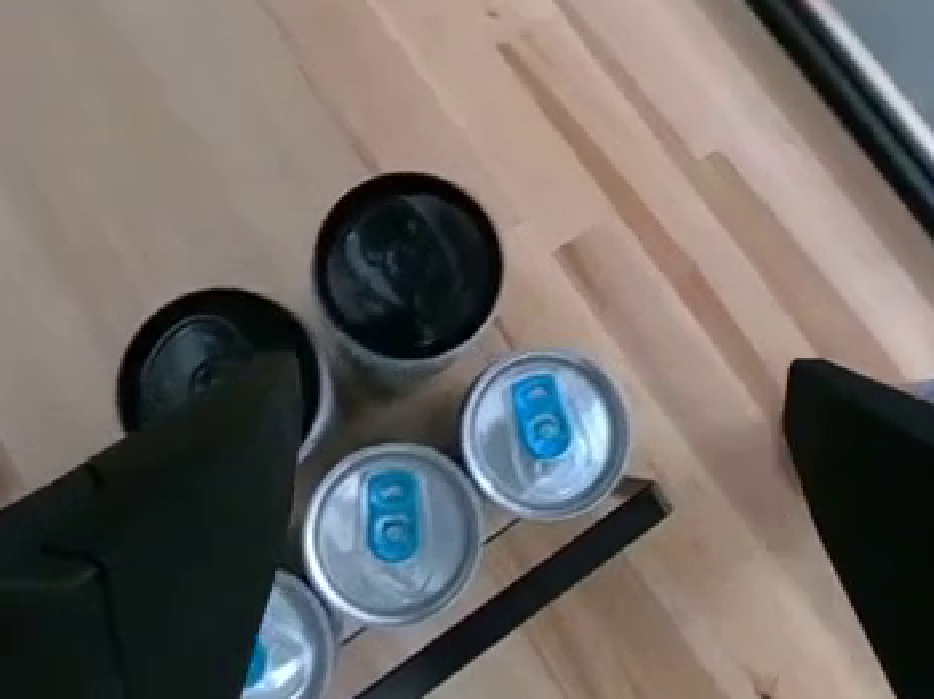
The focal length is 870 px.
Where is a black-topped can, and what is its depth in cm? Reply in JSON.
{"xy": [404, 252], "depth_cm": 24.9}
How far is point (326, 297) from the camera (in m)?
0.243
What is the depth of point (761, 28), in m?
0.501
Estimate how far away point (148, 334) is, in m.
0.234
